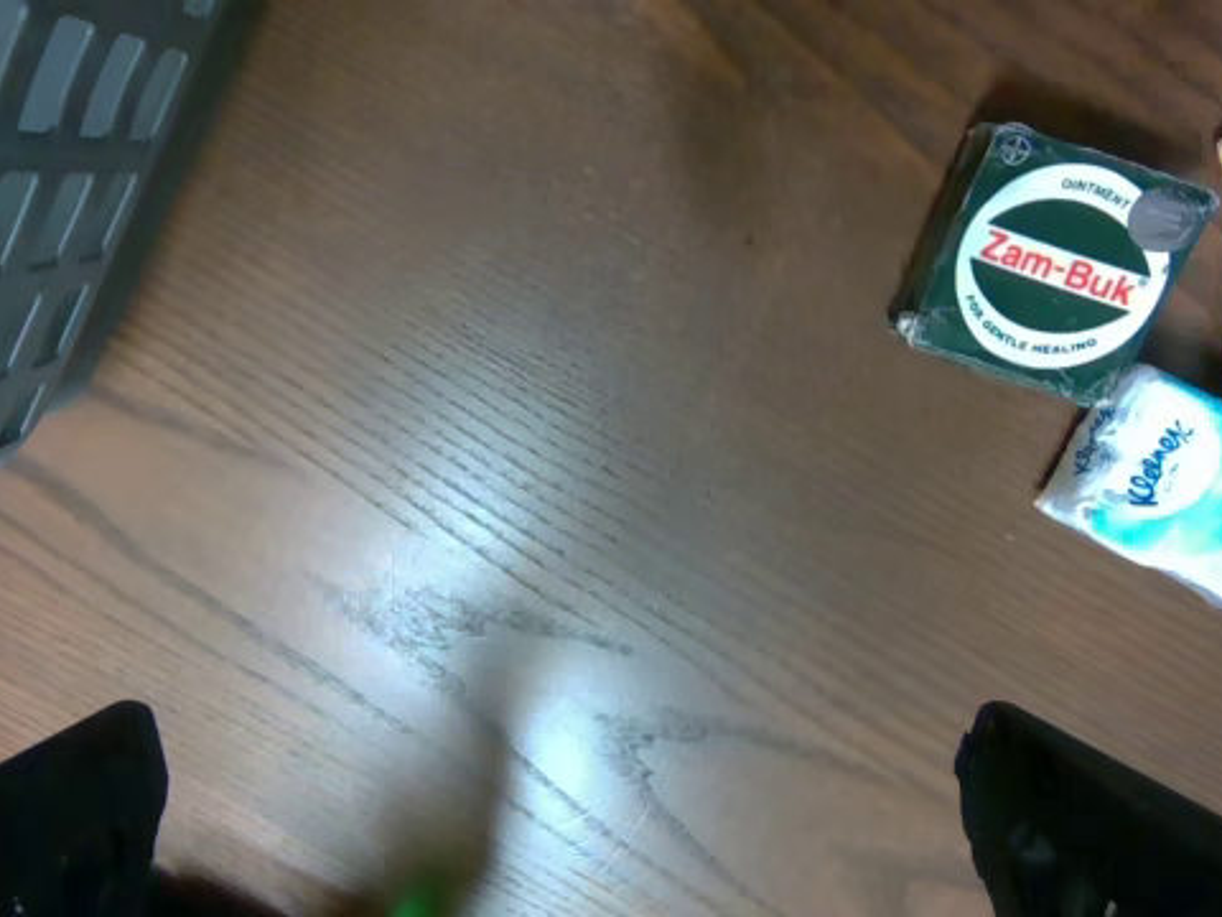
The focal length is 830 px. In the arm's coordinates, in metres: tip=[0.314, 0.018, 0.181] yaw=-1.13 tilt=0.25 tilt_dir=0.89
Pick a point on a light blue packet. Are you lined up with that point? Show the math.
Light blue packet: pixel (1213, 495)
Spot straight below the gripper: (611, 428)
Error right in the image ~ 0.173 m
Error up in the image ~ -0.006 m
Image right, in the arm's axes = (cos(yaw), sin(yaw)) = (cos(-1.13), sin(-1.13)) = (0.427, -0.904)
Image up, in the arm's axes = (-sin(yaw), cos(yaw)) = (0.904, 0.427)
Move = error right * image right + error up * image up = 0.173 * (0.427, -0.904) + (-0.006) * (0.904, 0.427) = (0.068, -0.159) m
Goal = tip + move = (0.314, 0.018) + (0.068, -0.159) = (0.382, -0.141) m
Distance to move = sqrt(0.068**2 + (-0.159)**2) = 0.173 m
Lined up (within 0.02 m)? 0.173 >= 0.02, so no
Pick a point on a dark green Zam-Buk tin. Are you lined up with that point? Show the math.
Dark green Zam-Buk tin: pixel (1065, 230)
Spot straight below the gripper: (611, 428)
Error right in the image ~ 0.124 m
Error up in the image ~ 0.066 m
Image right, in the arm's axes = (cos(yaw), sin(yaw)) = (cos(-1.13), sin(-1.13)) = (0.427, -0.904)
Image up, in the arm's axes = (-sin(yaw), cos(yaw)) = (0.904, 0.427)
Move = error right * image right + error up * image up = 0.124 * (0.427, -0.904) + 0.066 * (0.904, 0.427) = (0.113, -0.084) m
Goal = tip + move = (0.314, 0.018) + (0.113, -0.084) = (0.427, -0.066) m
Distance to move = sqrt(0.113**2 + (-0.084)**2) = 0.141 m
Lined up (within 0.02 m)? 0.141 >= 0.02, so no
